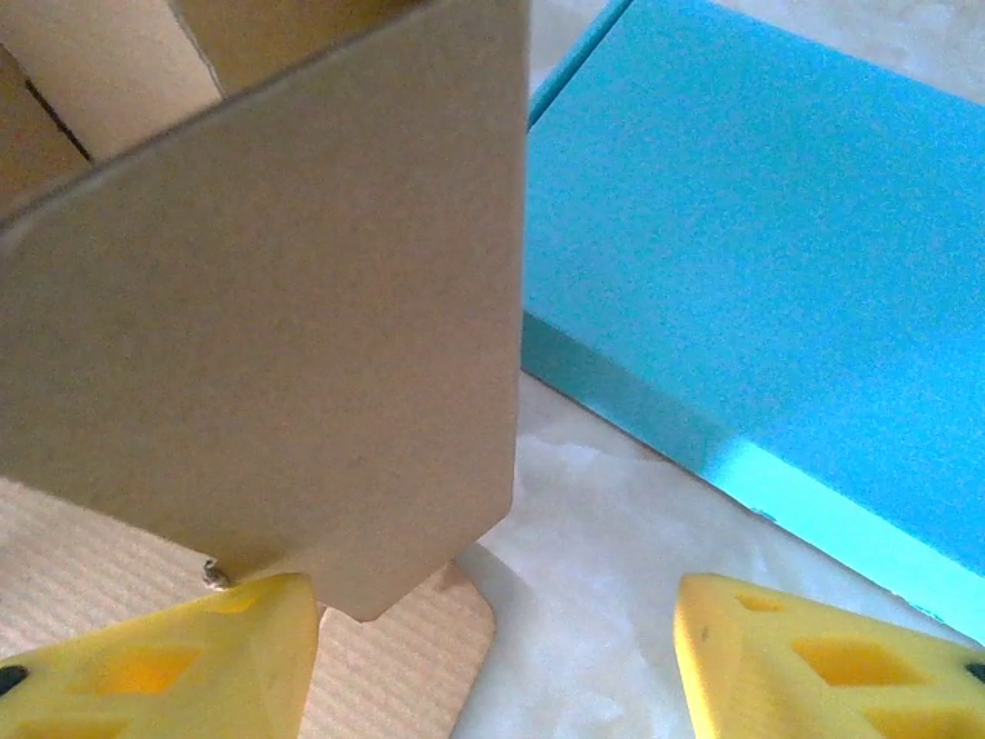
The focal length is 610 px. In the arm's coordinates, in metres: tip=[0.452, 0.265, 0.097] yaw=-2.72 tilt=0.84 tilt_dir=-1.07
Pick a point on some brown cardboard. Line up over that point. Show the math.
Brown cardboard: at (262, 316)
Going straight down, the gripper lands at: (521, 613)
Gap right in the picture ≈ -0.018 m
Gap up in the picture ≈ 0.024 m
Picture right, in the arm's axes = (cos(yaw), sin(yaw)) = (cos(-2.72), sin(-2.72)) = (-0.912, -0.409)
Picture up, in the arm's axes = (-sin(yaw), cos(yaw)) = (0.409, -0.912)
Move = gap right × picture right + gap up × picture up = -0.018 × (-0.912, -0.409) + 0.024 × (0.409, -0.912) = (0.026, -0.015) m
Target = tip + move = (0.452, 0.265) + (0.026, -0.015) = (0.478, 0.250) m
Distance to move = √(0.026² + (-0.015)²) = 0.030 m
Lined up before the move (within 0.02 m)? 0.030 ≥ 0.02, so no
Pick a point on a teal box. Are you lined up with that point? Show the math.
Teal box: at (757, 203)
Going straight down, the gripper lands at: (521, 613)
Gap right in the picture ≈ 0.072 m
Gap up in the picture ≈ 0.108 m
Picture right, in the arm's axes = (cos(yaw), sin(yaw)) = (cos(-2.72), sin(-2.72)) = (-0.912, -0.409)
Picture up, in the arm's axes = (-sin(yaw), cos(yaw)) = (0.409, -0.912)
Move = gap right × picture right + gap up × picture up = 0.072 × (-0.912, -0.409) + 0.108 × (0.409, -0.912) = (-0.021, -0.128) m
Target = tip + move = (0.452, 0.265) + (-0.021, -0.128) = (0.431, 0.137) m
Distance to move = √((-0.021)² + (-0.128)²) = 0.130 m
Lined up (within 0.02 m)? 0.130 ≥ 0.02, so no
